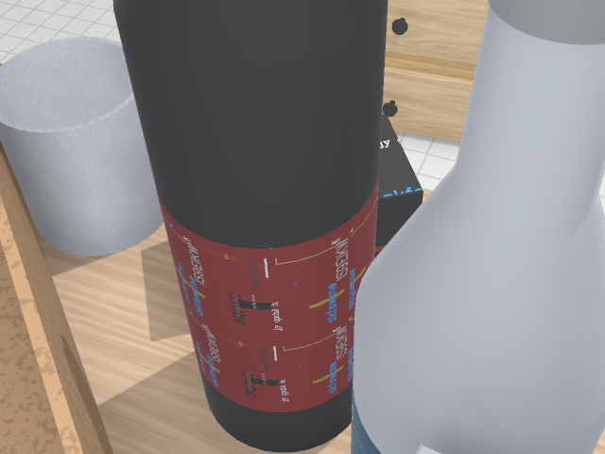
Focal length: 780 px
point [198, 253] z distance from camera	290 millimetres
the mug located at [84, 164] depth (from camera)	429 millimetres
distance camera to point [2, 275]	471 millimetres
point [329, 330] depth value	324 millimetres
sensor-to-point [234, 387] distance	353 millimetres
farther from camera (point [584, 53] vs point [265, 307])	point [265, 307]
